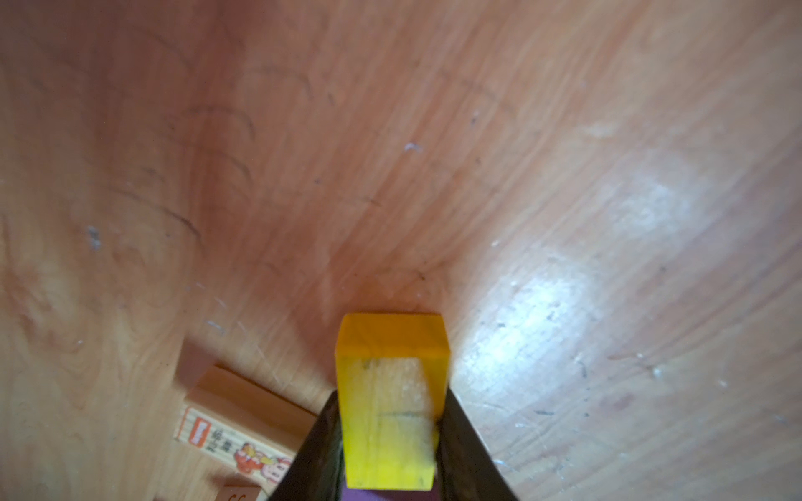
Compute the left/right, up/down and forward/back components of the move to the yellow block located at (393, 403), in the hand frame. Left by 0.0 centimetres, then up by 1.7 centimetres, then back by 1.2 centimetres.
